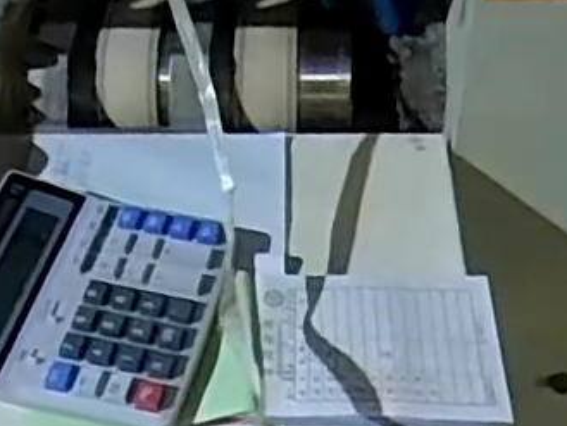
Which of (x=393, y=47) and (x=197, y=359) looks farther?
(x=393, y=47)

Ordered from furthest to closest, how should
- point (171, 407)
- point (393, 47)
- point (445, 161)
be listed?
point (393, 47)
point (445, 161)
point (171, 407)

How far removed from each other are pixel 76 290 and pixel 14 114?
213mm

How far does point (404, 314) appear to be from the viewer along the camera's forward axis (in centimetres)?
60.4

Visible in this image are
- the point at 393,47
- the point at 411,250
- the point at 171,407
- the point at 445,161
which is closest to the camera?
the point at 171,407

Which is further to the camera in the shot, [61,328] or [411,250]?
[411,250]

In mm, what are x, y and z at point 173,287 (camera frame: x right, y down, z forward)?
(-67, 45, 598)

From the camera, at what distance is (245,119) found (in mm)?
761

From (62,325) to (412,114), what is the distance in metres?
0.34

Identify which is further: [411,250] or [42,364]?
[411,250]

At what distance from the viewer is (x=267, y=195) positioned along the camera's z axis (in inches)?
28.21

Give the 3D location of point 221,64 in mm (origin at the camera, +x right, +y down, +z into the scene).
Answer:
(-48, -115, 761)

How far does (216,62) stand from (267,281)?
210 millimetres

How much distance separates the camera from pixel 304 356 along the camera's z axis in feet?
1.91

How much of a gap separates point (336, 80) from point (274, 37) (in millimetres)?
61

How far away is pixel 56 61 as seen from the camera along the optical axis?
741 mm

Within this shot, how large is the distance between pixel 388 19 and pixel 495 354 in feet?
1.08

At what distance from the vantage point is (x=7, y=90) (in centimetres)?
74.6

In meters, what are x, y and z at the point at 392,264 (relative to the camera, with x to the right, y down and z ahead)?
(0.068, 0.033, 0.630)

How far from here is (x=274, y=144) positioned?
0.73 m

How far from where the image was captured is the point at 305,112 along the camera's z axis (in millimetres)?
781

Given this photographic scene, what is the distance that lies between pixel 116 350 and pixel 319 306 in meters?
0.13

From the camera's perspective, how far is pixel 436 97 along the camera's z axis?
783 millimetres
